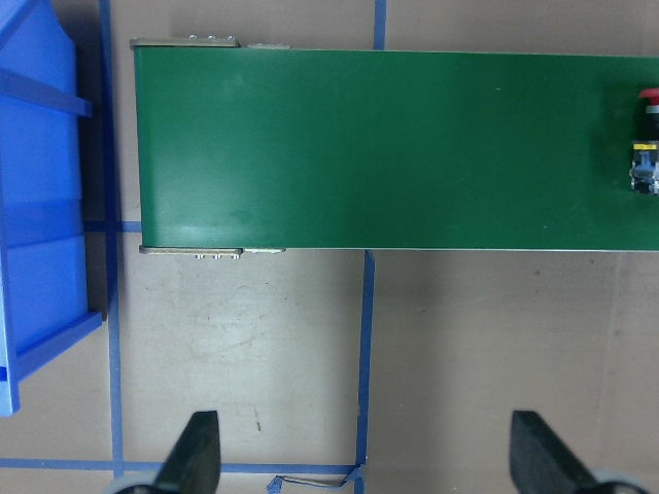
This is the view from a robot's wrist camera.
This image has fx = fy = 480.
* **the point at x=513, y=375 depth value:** 469 mm.
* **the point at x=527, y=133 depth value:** 372 mm.
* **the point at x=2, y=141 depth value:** 313 mm.
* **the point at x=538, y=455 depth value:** 125 mm.
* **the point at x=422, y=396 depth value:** 470 mm.
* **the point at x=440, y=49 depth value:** 425 mm.
